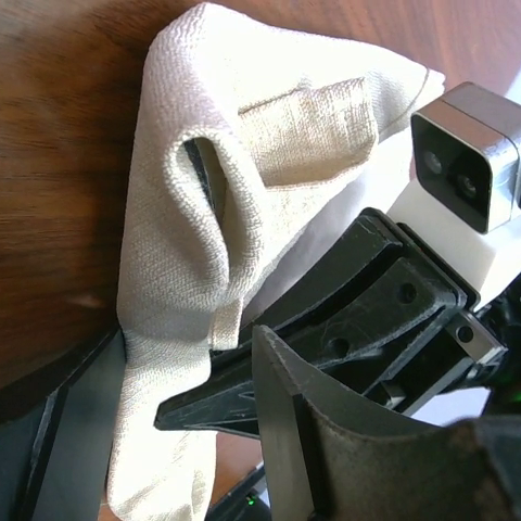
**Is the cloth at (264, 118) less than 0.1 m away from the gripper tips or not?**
yes

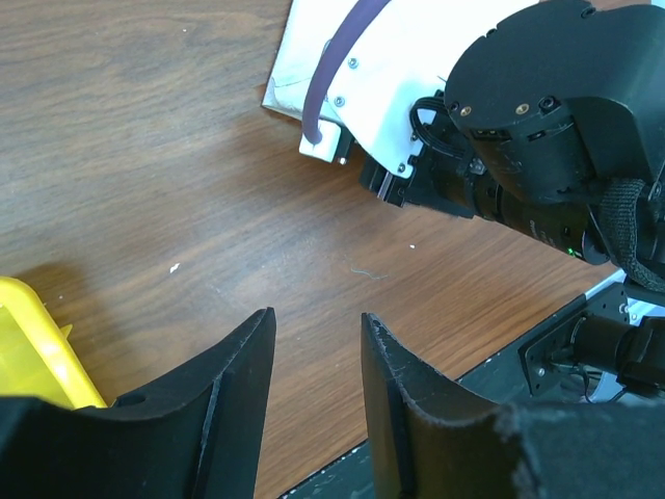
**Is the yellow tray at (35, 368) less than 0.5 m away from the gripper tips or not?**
yes

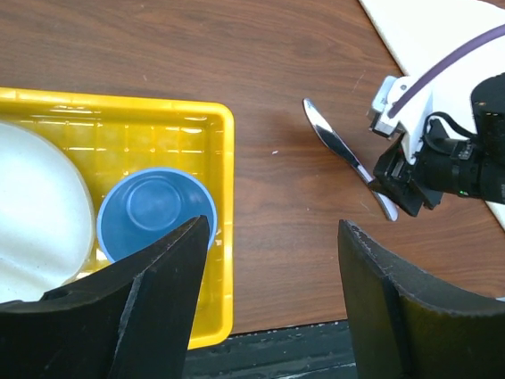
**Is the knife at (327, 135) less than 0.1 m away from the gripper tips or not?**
no

